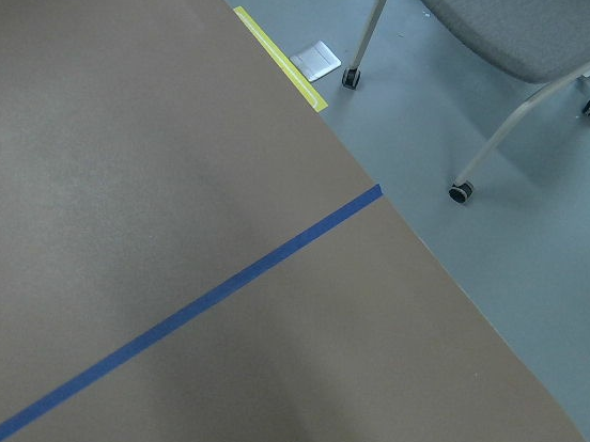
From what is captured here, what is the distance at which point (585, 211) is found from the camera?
50.89 inches

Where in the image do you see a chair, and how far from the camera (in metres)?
[522,6], 0.988 metres

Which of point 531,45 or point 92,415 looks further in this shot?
point 531,45

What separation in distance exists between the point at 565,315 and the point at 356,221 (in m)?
1.030

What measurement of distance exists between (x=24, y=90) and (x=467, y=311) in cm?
40.8

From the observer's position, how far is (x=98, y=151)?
0.404 m

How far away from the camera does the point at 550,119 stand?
139.6cm

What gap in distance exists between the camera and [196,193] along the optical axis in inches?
15.41

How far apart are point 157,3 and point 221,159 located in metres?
0.182

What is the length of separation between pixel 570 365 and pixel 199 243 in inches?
43.01

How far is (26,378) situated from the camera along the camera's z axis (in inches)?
13.35

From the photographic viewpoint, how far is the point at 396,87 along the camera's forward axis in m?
1.431

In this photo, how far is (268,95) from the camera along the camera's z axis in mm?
426

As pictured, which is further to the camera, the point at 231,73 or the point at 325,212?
the point at 231,73

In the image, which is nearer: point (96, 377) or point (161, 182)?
point (96, 377)

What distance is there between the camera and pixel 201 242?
1.236 ft

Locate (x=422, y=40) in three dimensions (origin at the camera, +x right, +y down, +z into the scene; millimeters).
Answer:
(388, -551, 1497)

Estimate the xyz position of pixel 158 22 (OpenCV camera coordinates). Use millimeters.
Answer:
(-127, -185, 454)
